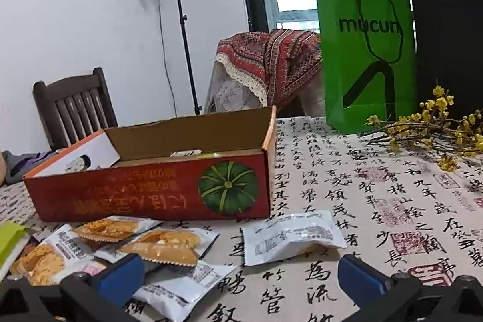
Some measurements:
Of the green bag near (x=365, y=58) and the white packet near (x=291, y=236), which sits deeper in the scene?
green bag
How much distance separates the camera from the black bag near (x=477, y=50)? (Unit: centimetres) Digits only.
35.1
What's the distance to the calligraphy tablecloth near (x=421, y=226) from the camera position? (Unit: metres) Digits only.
0.247
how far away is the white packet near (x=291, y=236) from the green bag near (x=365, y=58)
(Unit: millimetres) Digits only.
394
